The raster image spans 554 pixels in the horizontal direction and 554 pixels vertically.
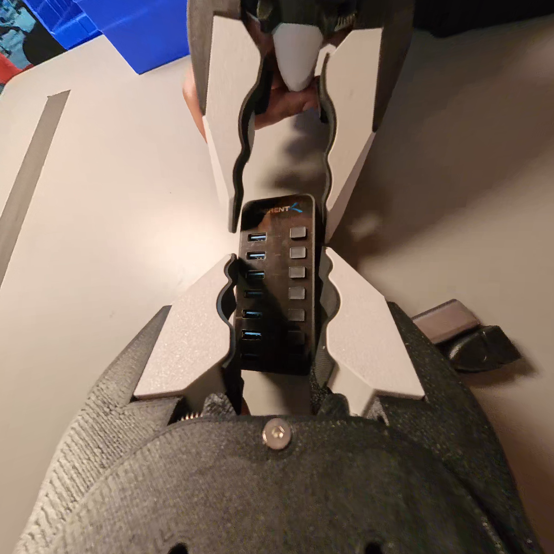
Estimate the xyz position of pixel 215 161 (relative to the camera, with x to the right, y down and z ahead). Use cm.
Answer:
(-3.6, -6.7, 13.5)

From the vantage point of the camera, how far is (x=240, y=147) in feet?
0.422

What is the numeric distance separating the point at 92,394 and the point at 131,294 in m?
0.160

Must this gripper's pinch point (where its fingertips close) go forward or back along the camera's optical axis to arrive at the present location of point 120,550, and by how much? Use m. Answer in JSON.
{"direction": "back", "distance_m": 0.116}

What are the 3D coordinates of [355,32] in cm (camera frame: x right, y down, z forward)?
(3.6, -11.2, 10.7)

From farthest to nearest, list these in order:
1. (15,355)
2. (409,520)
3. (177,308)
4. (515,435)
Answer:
(15,355), (515,435), (177,308), (409,520)

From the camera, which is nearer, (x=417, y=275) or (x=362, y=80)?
(x=362, y=80)

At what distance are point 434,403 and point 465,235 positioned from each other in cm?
13.1

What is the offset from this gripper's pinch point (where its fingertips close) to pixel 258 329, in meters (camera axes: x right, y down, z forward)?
(-0.011, 0.046, -0.017)

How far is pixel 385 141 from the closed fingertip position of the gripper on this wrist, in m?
0.130

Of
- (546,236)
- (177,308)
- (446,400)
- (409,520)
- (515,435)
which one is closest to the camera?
(409,520)

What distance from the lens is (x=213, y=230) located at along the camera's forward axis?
0.201 meters

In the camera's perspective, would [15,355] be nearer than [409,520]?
No

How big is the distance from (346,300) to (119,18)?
0.400m

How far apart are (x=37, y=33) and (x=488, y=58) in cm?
259.0

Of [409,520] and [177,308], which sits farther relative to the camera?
[177,308]

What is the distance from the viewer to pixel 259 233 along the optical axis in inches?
5.83

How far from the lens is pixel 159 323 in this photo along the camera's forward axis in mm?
84

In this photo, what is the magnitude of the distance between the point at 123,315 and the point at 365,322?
0.647ft

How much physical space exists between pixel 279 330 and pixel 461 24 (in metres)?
0.288

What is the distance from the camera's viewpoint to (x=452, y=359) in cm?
11.9

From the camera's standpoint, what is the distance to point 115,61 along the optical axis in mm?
354

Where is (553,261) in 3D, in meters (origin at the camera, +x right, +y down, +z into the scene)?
(0.156, -0.009, 0.131)

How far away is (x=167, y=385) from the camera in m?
0.064

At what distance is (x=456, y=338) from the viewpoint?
125mm

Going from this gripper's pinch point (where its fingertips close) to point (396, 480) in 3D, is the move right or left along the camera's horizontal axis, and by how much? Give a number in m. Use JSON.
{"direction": "right", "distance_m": 0.022}

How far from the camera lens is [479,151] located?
16.3cm
